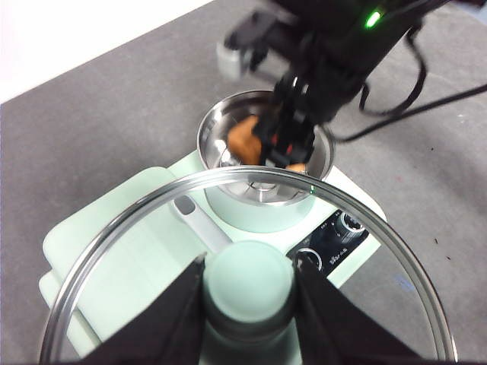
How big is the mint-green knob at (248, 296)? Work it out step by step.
True span ≈ 2.9 cm
Edges: (248, 241), (248, 341)
Apparent span = 341 - 241 = 100 px
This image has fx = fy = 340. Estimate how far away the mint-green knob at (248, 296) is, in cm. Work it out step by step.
Depth = focal length × true span / apparent span = 340 × 2.9 / 100 = 9.9 cm
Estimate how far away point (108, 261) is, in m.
0.370
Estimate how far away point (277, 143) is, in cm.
36.5
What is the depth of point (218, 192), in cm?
37.4
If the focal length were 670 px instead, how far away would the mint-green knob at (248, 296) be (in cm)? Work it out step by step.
Depth = focal length × true span / apparent span = 670 × 2.9 / 100 = 19.4 cm
